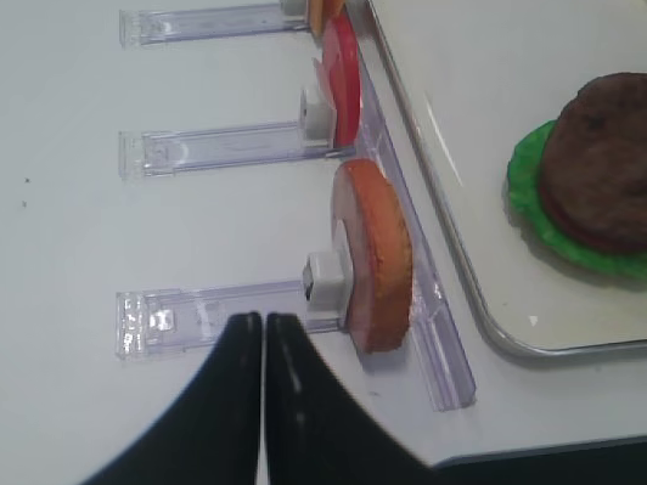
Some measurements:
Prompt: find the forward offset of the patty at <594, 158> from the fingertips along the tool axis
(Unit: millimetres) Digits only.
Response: 213

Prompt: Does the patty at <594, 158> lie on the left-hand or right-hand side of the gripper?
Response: right

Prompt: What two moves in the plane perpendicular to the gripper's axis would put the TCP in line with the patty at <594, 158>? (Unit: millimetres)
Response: right 186, down 30

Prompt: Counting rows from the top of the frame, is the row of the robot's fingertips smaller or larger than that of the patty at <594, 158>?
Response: larger

